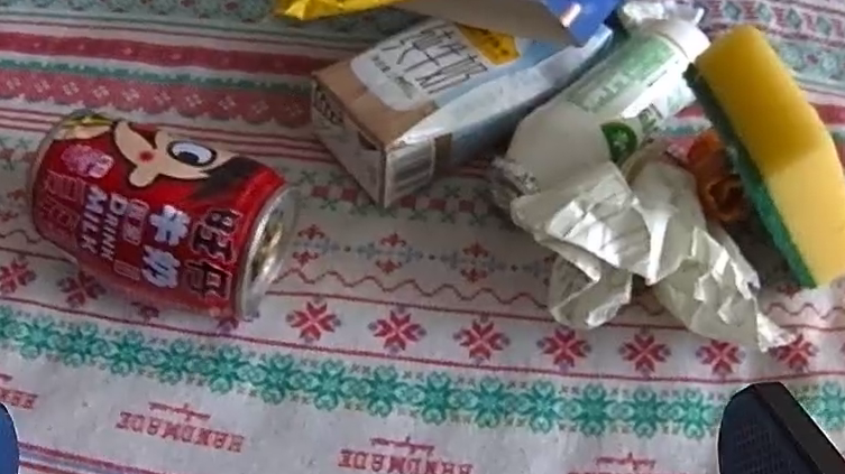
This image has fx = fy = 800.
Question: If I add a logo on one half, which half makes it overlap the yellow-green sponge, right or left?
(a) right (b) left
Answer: (a) right

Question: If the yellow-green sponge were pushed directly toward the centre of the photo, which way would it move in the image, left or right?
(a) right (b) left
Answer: (b) left

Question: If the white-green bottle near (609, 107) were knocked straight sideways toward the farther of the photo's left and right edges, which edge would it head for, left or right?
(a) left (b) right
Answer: (a) left

